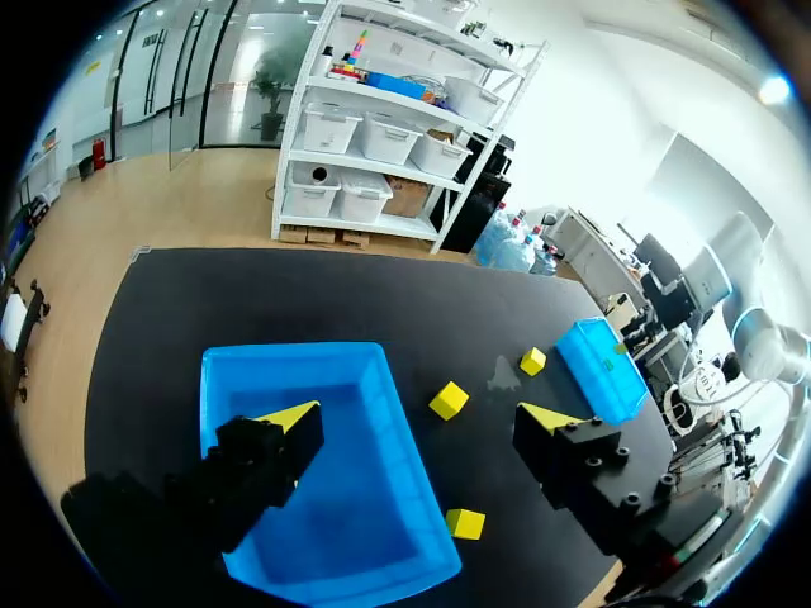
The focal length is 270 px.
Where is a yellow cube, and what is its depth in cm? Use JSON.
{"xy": [451, 398], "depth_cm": 29.4}
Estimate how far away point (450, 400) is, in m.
0.291
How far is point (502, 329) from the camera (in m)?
0.461
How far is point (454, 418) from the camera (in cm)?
30.8
